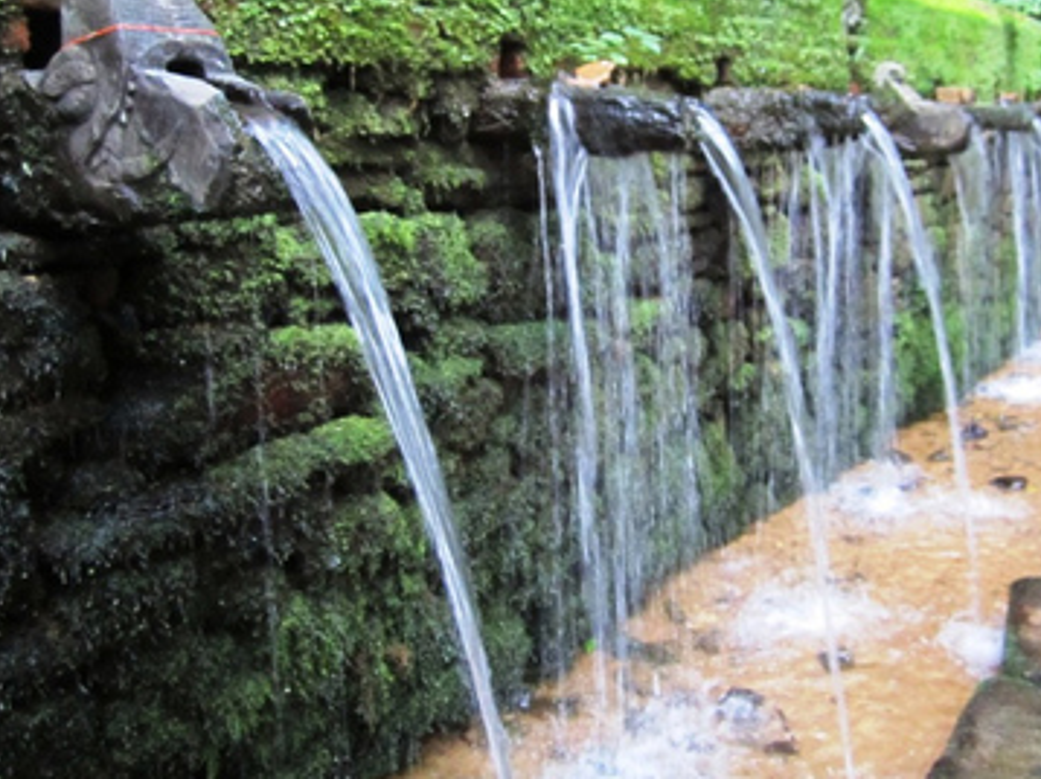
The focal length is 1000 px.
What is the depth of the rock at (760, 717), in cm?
280.3
